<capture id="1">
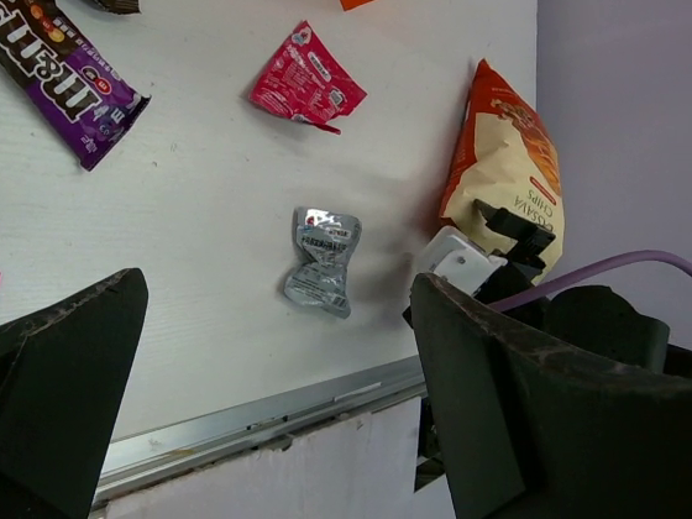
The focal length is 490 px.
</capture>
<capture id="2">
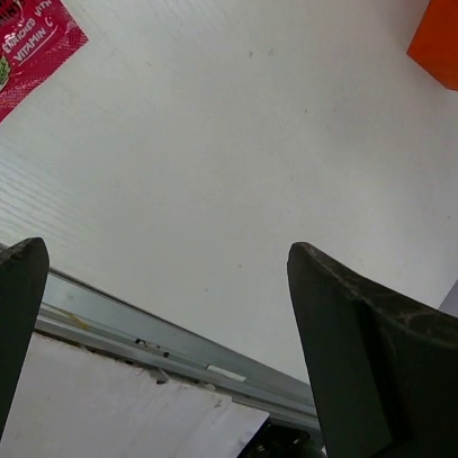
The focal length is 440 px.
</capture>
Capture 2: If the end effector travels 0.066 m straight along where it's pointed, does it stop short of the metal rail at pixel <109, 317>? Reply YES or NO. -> NO
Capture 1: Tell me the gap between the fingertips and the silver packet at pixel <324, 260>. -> About 0.284 m
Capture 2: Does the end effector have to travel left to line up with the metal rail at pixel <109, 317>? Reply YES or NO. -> YES
